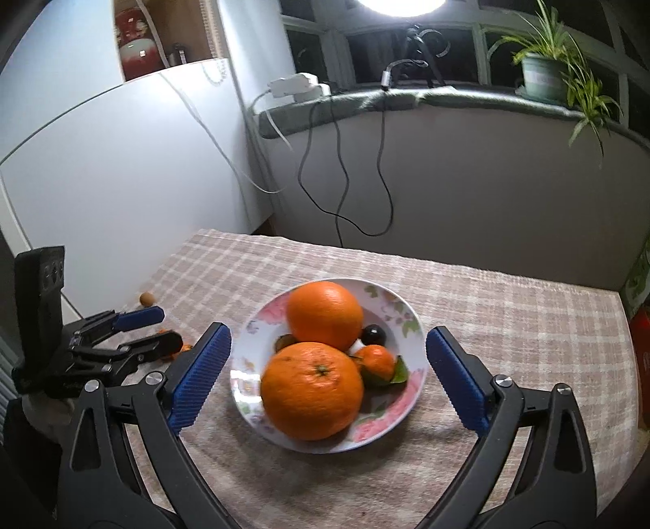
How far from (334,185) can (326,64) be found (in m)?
0.874

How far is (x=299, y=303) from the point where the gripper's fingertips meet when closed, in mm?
87

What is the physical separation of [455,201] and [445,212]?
37 mm

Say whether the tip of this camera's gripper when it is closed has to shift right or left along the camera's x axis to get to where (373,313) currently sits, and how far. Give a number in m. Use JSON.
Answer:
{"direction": "right", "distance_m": 0.046}

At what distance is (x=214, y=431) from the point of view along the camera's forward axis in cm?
17.9

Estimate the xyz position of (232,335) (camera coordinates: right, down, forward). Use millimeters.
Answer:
(-114, 95, 280)

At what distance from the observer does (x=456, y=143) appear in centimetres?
42.5

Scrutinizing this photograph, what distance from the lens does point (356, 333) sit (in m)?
0.204

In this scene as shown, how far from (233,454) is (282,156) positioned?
0.649m

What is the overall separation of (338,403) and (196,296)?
298mm

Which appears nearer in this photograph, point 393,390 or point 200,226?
point 393,390

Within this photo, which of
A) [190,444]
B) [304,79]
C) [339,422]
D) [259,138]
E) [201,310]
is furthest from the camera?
[259,138]

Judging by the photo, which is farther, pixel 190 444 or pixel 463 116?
pixel 463 116

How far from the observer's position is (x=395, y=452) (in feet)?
0.485

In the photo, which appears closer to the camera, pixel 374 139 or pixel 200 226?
pixel 374 139

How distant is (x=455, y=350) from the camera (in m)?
0.088

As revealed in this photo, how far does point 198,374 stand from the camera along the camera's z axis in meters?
0.079

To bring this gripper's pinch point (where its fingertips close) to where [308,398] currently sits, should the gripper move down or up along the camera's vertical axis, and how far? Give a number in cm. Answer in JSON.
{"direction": "down", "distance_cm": 5.1}

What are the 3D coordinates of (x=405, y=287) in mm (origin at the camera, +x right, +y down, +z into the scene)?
(94, 36, 286)

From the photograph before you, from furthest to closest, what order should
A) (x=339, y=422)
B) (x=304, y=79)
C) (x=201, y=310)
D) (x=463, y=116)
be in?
1. (x=304, y=79)
2. (x=463, y=116)
3. (x=201, y=310)
4. (x=339, y=422)

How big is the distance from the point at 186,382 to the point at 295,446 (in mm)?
122

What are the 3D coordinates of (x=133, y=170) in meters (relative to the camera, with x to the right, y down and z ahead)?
(-0.391, -0.176, 0.374)

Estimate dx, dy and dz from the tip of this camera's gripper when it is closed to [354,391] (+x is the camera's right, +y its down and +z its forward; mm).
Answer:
(18, 53, 21)

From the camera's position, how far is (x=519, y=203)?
423 millimetres

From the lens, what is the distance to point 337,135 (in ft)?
1.701

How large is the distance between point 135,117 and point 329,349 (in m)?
0.554

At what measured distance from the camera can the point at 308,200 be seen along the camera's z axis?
68.5 cm
